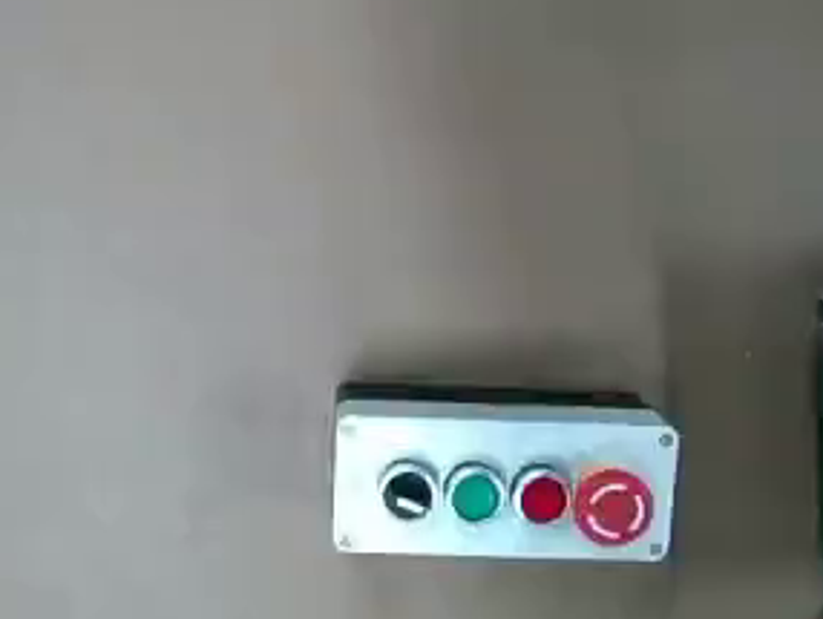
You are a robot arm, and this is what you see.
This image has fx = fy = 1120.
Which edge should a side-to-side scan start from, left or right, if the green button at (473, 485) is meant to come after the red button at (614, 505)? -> right
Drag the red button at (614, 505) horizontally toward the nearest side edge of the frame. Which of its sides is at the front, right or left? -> right
